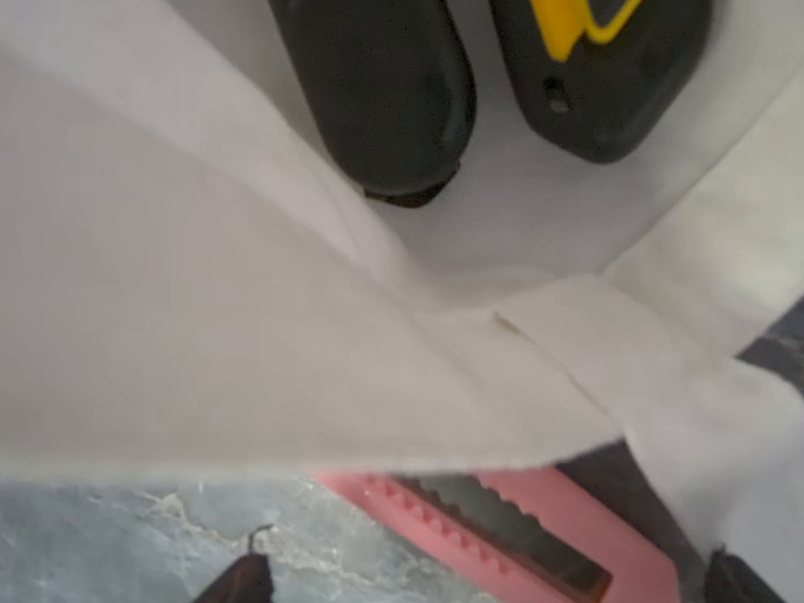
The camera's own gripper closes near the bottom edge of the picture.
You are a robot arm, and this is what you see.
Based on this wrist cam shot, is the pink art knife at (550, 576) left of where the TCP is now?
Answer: No.
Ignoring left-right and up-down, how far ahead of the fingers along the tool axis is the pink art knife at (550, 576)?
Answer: 0.011 m.
